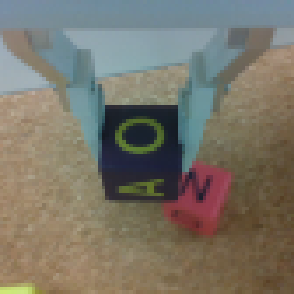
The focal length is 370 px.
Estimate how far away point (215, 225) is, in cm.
23.7
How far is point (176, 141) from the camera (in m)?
0.184
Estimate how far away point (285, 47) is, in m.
0.329
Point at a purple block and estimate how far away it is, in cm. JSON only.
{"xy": [141, 155], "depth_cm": 18.1}
